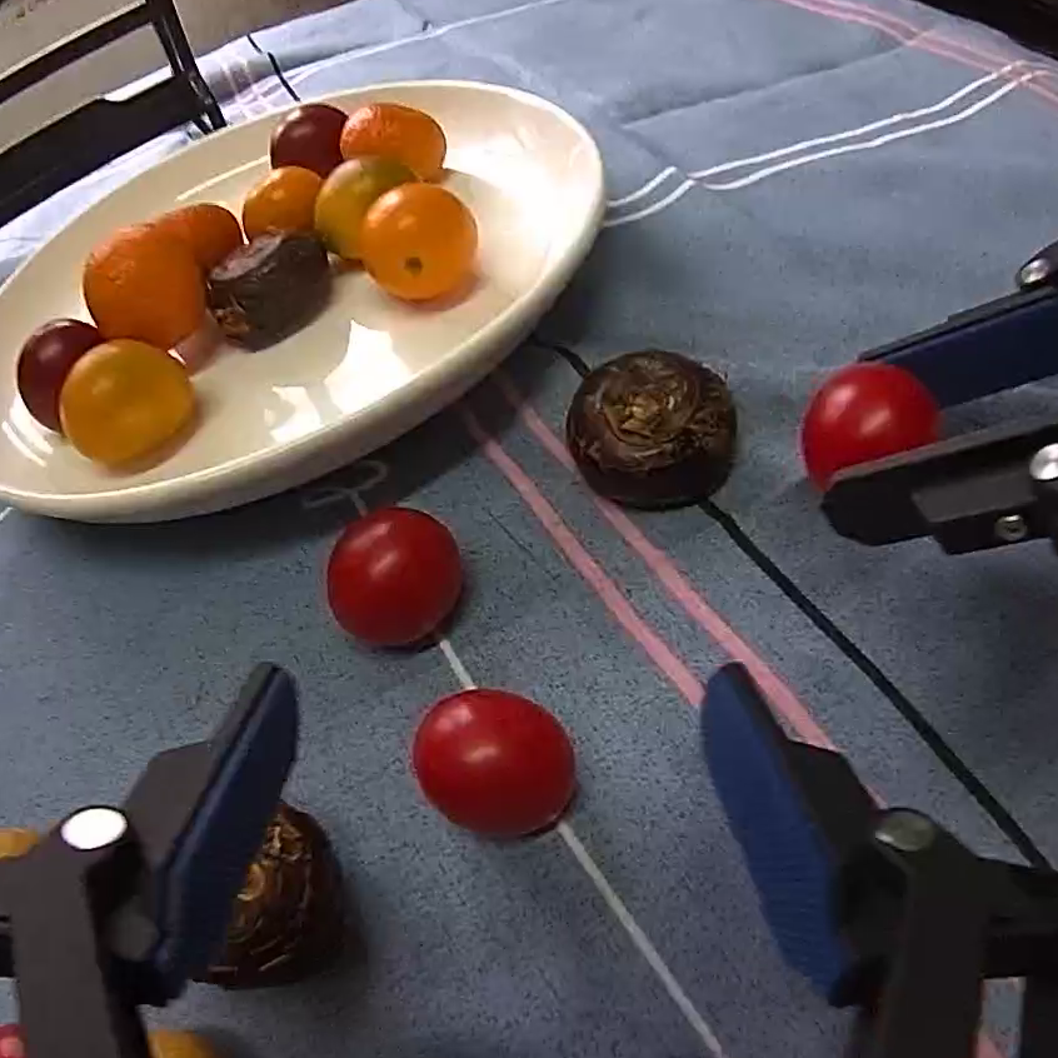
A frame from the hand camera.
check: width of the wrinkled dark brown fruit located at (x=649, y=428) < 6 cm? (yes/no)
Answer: Yes
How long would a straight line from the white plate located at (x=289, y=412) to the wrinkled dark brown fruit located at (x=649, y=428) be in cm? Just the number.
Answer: 11.0
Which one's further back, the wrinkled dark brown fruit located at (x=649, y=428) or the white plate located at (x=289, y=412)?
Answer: white plate
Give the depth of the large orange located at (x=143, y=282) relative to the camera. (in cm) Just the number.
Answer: 22.3
